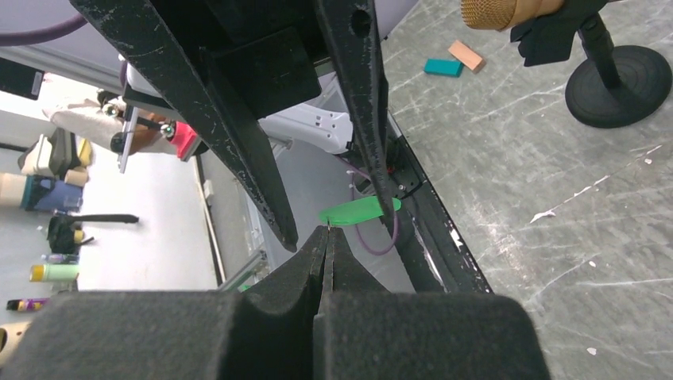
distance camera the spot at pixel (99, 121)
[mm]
Approximately 1255 millimeters.
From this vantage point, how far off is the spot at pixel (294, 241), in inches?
Approximately 6 inches.
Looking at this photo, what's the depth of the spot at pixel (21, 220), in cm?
Approximately 232 centimeters.
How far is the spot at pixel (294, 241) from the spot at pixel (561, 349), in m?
Approximately 0.46 meters.
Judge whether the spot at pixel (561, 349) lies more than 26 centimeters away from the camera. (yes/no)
Yes.
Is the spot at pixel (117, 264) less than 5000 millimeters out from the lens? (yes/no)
Yes.
